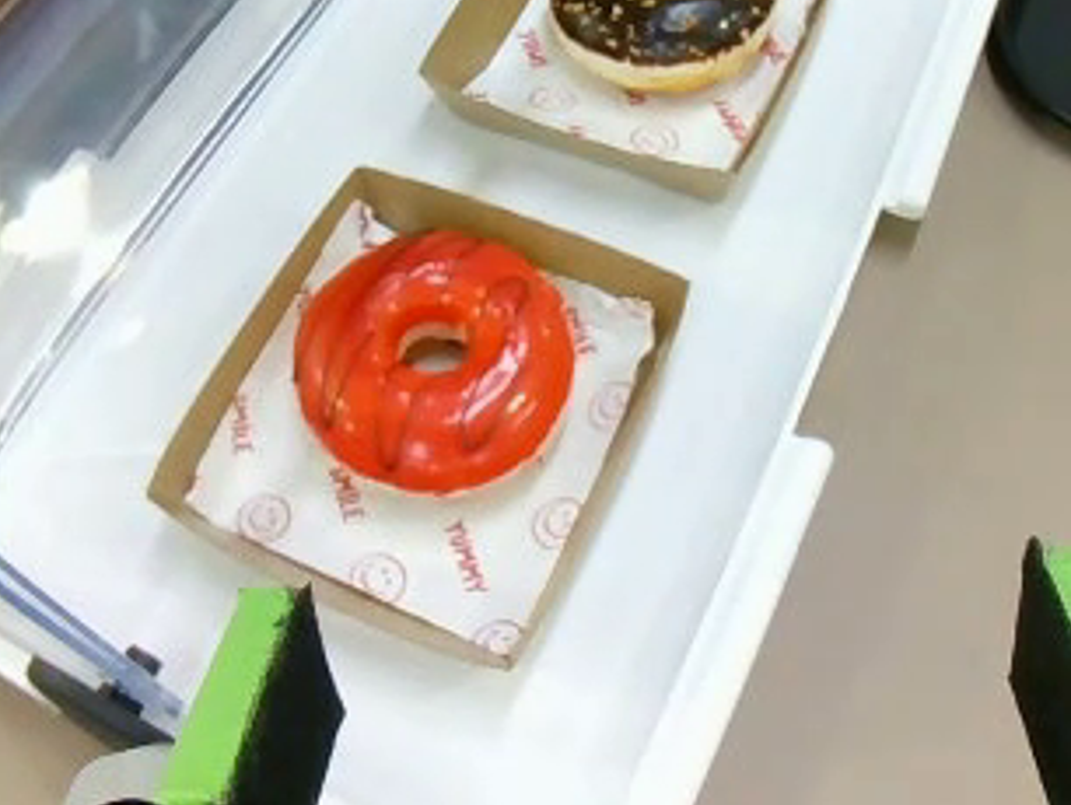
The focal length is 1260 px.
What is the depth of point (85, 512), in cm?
40.9
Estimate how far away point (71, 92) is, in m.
0.331
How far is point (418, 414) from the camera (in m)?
0.392
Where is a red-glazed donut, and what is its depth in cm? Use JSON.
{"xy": [421, 432], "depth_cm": 39.0}
